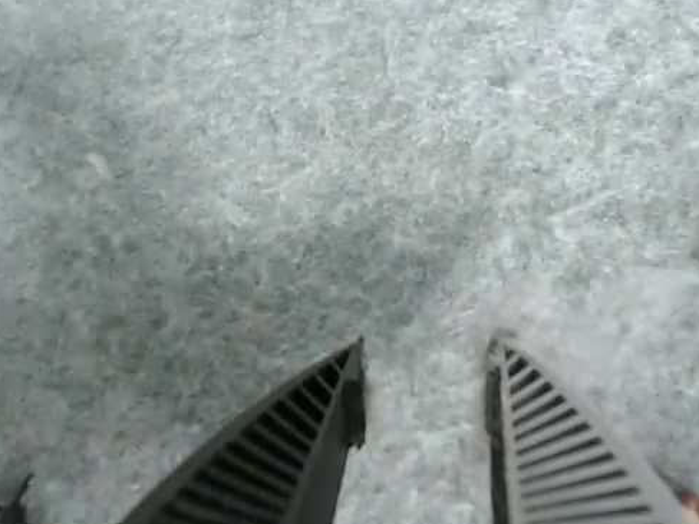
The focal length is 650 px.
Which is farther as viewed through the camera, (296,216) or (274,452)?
(296,216)

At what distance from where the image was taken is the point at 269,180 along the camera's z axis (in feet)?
0.601

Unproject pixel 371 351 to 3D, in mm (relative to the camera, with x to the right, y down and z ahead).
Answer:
(6, 23, 166)

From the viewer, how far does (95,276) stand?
0.176 metres

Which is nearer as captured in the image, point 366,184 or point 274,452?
point 274,452

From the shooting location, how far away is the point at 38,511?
15.8 centimetres

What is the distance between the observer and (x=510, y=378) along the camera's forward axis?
0.374 ft

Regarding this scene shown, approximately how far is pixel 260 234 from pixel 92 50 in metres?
0.079

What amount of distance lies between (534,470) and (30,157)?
6.39 inches

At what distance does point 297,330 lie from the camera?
6.65 inches

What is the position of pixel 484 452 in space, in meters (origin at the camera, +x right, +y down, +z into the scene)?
(0.033, 0.047, 0.158)

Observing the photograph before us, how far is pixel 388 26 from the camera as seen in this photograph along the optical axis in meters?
0.199

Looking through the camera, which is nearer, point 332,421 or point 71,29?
point 332,421

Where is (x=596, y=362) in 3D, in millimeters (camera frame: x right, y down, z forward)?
(63, 26, 164)

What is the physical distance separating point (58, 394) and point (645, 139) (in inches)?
6.82

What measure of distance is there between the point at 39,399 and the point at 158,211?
0.185 feet

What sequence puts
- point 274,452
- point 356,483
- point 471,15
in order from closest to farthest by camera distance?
point 274,452
point 356,483
point 471,15

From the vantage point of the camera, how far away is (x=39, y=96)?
19.4 cm

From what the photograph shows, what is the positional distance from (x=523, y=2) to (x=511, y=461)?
0.157 metres

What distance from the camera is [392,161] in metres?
0.184

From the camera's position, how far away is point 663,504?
81 millimetres

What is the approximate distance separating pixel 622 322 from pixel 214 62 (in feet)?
0.452

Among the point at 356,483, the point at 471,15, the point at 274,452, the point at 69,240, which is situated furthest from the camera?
the point at 471,15
